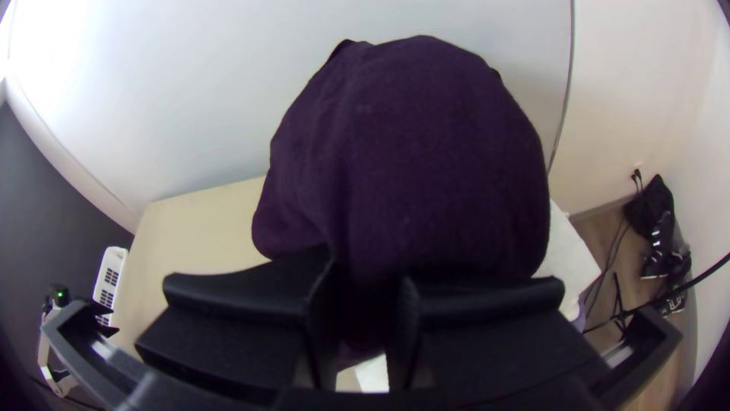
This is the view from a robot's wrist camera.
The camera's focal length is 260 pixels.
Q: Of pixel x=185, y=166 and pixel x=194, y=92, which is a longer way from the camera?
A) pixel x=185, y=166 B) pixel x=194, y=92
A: A)
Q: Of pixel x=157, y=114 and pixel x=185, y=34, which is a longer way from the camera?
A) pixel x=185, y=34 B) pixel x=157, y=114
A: B)
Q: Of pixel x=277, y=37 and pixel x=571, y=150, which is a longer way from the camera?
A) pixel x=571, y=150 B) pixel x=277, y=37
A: A)
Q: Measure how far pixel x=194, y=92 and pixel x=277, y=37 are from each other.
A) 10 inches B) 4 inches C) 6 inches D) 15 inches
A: A)
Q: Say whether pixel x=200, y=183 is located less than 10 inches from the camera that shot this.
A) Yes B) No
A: B)
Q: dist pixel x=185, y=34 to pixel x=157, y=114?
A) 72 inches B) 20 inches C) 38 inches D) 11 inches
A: D)
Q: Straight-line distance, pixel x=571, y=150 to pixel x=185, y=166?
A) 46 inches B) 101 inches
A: A)
